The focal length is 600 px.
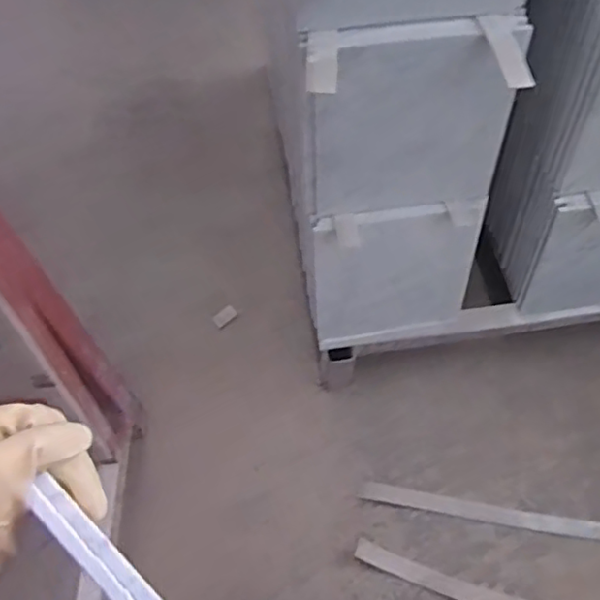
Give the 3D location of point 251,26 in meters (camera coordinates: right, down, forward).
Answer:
(-0.139, -0.791, 1.768)

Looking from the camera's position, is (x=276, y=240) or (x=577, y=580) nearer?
(x=577, y=580)

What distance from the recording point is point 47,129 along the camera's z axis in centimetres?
172.9

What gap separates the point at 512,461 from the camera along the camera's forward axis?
4.128 feet

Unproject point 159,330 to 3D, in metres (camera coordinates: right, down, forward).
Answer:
(-0.327, 0.070, 1.423)

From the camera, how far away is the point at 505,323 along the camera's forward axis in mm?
1258

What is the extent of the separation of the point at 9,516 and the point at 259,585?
941mm

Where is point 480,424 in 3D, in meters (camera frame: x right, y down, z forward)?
(0.391, 0.269, 1.291)

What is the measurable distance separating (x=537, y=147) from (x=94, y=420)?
0.93m

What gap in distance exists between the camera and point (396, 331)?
1243 millimetres

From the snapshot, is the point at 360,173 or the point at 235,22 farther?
the point at 235,22

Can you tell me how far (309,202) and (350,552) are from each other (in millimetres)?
696

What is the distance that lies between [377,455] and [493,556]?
0.30 meters

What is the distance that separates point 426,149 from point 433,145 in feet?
0.04

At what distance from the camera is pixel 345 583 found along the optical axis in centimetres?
117.6

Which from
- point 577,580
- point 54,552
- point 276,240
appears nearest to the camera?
point 577,580

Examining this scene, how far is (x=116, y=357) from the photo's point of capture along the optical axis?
138.6cm

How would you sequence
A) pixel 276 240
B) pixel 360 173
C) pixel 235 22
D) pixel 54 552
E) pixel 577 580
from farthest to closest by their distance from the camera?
pixel 235 22 > pixel 276 240 > pixel 54 552 > pixel 577 580 > pixel 360 173

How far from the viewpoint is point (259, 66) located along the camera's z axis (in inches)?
69.15

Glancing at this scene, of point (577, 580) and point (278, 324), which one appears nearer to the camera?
point (577, 580)

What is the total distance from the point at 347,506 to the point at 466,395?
1.153 ft

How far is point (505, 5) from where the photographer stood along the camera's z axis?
82.7cm

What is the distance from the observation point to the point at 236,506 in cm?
125.6
